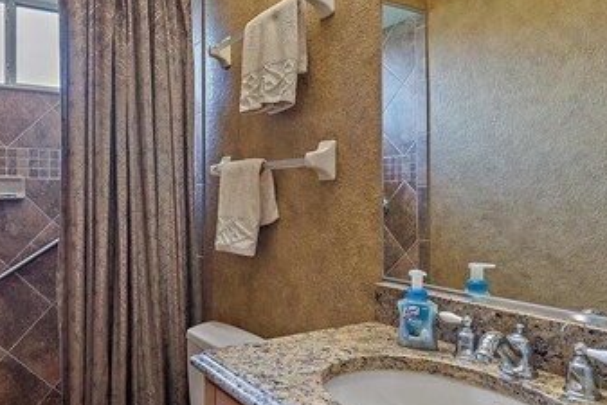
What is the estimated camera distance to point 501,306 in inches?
41.4

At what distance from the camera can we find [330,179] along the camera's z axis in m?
1.41

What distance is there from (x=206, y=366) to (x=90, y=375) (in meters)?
1.05

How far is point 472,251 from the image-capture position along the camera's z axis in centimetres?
115

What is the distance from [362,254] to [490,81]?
53cm

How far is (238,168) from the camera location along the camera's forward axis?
164cm

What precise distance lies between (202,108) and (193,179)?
13.0 inches

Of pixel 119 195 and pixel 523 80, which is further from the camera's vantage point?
pixel 119 195

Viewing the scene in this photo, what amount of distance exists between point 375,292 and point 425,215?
245 millimetres

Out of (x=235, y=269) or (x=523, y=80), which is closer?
(x=523, y=80)

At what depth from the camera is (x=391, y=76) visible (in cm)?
126

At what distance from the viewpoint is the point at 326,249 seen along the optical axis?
4.70ft

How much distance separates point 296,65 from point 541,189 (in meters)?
0.75

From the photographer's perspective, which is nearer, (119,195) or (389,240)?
(389,240)

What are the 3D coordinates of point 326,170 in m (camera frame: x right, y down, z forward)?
(0.05, -0.10, 1.39)

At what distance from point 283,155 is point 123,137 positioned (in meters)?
0.67

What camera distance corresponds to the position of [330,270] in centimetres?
142

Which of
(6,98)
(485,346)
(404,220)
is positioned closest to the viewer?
(485,346)

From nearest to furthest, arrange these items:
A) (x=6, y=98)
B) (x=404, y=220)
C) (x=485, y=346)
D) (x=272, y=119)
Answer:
(x=485, y=346)
(x=404, y=220)
(x=272, y=119)
(x=6, y=98)

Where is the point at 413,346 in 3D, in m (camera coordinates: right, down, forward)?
(0.23, 0.32, 1.07)

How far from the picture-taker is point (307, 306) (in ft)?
4.92

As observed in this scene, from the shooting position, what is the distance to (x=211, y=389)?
0.93m

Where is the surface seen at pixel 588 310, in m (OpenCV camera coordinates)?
(0.50, 0.20, 0.95)
